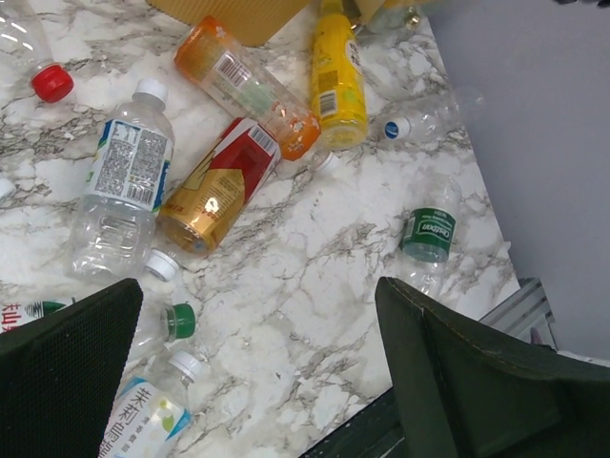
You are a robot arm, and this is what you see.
Question: Any idea how far the spot at pixel x=494, y=93 is from the spot at pixel x=61, y=227 (millimeters)?
Answer: About 723 millimetres

Question: Of the spot at pixel x=61, y=227 and the spot at pixel x=349, y=105, which sits deeper in the scene?
Answer: The spot at pixel x=349, y=105

Question: Measure the straight-line distance from the spot at pixel x=551, y=135 to the spot at pixel x=237, y=314. Answer in millimeters.
Answer: About 602 millimetres

Question: What's the camera depth reading for the spot at pixel x=237, y=314 (millimeters)?
Answer: About 446 millimetres

Question: Looking at this photo, is the spot at pixel x=551, y=135 farther from the camera than the spot at pixel x=344, y=416? Return a boolean.
Answer: True

